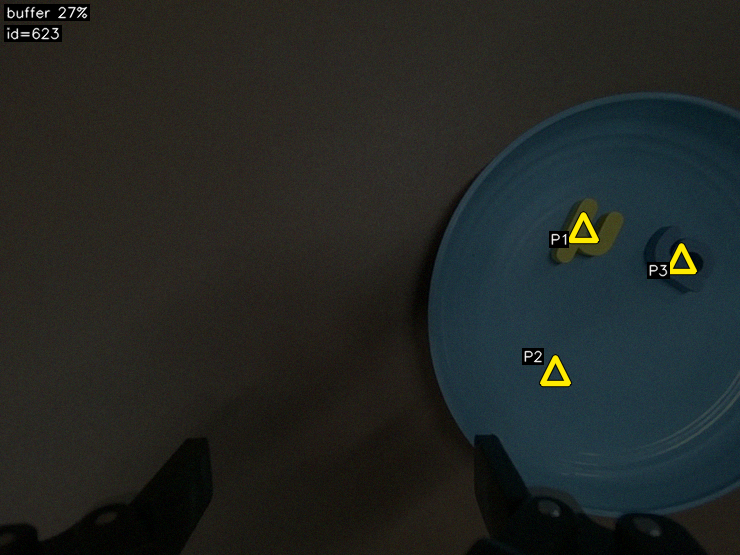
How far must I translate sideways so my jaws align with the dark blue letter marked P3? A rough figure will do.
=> 6 in right.
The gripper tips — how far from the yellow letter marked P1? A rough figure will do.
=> I estimate 6 in.
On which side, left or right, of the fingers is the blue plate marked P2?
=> Right!
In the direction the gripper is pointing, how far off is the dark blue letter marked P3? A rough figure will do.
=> It's 2 in.
